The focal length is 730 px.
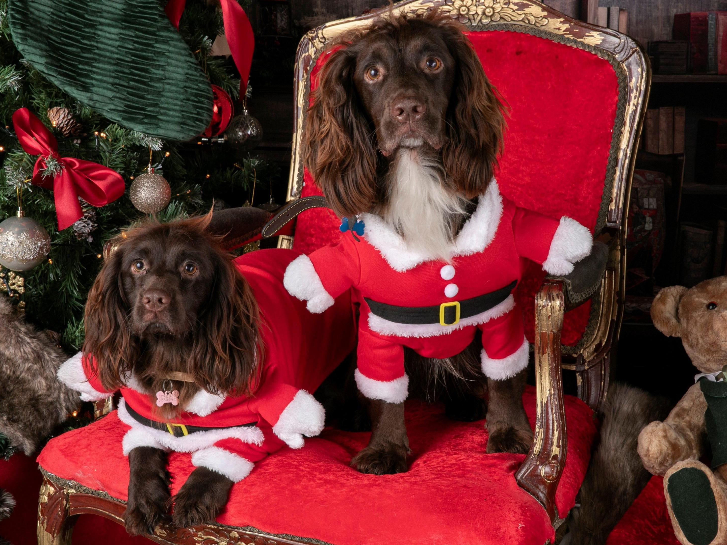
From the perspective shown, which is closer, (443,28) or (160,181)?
(443,28)

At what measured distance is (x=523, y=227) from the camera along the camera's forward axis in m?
1.62

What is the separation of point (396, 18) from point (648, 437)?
3.69 ft

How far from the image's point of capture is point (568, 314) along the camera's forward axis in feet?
6.64

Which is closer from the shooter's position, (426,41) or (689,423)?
(426,41)

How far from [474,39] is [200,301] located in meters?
1.16

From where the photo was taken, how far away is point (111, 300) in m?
1.50

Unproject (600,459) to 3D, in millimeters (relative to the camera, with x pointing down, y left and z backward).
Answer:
(454, -574, -1768)

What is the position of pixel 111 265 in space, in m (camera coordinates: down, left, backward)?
(-0.01, 0.51, -1.51)

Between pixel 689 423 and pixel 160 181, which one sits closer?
pixel 689 423

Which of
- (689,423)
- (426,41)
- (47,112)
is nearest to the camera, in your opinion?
(426,41)

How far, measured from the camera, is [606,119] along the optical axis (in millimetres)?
1979

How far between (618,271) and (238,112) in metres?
1.70

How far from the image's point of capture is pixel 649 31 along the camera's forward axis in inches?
126

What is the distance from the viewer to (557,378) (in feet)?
5.11

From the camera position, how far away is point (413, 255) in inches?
60.1

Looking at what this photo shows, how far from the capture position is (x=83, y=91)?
1880 millimetres

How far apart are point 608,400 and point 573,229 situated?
62 cm

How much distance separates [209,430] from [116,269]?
15.4 inches

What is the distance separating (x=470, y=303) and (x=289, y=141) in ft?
6.19

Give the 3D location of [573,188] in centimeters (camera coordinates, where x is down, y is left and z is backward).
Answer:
(-23, -59, -204)

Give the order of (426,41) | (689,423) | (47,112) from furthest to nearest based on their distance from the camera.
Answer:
(47,112) → (689,423) → (426,41)

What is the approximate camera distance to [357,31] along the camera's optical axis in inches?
66.3
